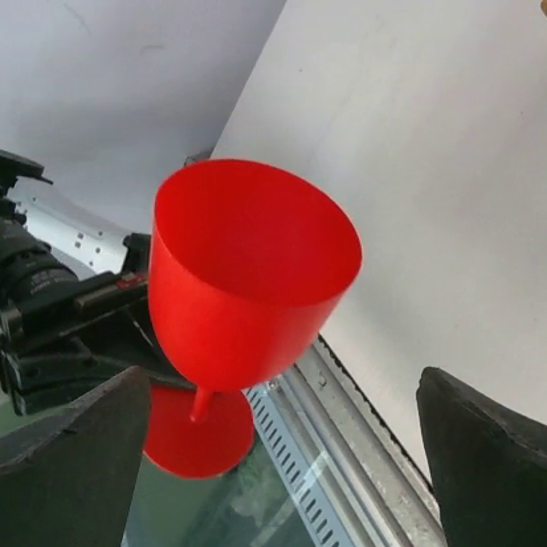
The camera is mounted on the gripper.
[request] Which side would I find the red disc seen at (203, 449) on relative to my fingers, left or right?
[1] right [2] left
[reply] [2] left
[request] What is the forward (approach-axis) distance from the jaw tips to the red disc seen at (203, 449)?
[1] 8.0cm [2] 5.2cm
[reply] [2] 5.2cm
